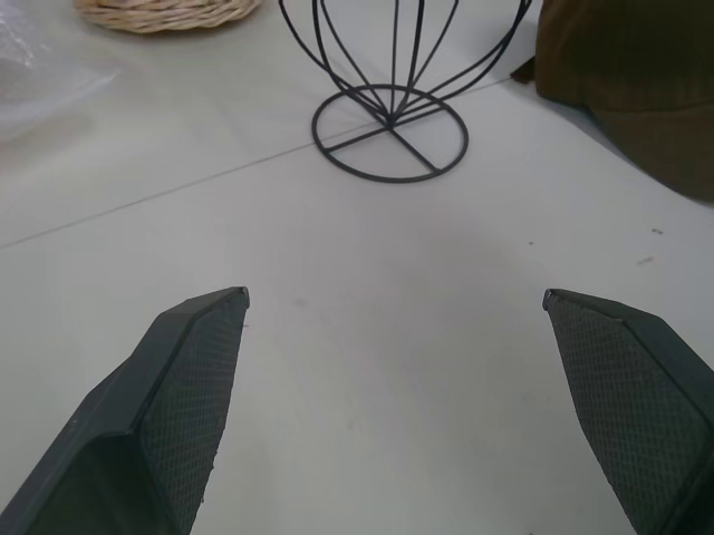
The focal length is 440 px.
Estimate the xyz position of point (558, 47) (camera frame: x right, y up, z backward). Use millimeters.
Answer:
(169, 188, -367)

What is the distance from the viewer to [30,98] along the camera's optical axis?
303mm

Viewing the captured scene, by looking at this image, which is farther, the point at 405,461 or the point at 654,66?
the point at 654,66

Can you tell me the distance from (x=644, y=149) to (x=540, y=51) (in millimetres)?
122

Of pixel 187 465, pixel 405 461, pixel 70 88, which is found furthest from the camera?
pixel 70 88

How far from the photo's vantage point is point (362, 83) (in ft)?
1.283

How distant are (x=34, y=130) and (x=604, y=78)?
448 mm

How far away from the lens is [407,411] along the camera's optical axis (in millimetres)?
211

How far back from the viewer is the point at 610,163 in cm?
34.8

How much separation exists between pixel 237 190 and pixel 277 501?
200mm

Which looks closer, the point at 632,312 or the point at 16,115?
the point at 632,312

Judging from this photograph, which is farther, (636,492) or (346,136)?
(346,136)

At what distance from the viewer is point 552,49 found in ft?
1.214

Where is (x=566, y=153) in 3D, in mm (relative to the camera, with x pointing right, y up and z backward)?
(167, 94, -351)

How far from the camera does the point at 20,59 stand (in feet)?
0.979

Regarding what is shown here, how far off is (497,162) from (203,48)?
0.953ft

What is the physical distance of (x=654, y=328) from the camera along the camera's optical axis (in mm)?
72

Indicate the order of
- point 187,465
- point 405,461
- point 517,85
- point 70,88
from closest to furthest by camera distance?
1. point 187,465
2. point 405,461
3. point 70,88
4. point 517,85

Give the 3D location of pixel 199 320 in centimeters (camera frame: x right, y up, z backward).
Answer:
(-2.7, -0.9, -7.6)

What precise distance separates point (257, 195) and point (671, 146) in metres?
0.315

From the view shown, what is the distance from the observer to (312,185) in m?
0.311

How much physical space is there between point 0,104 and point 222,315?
12.69 inches

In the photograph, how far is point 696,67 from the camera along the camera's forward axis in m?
0.325
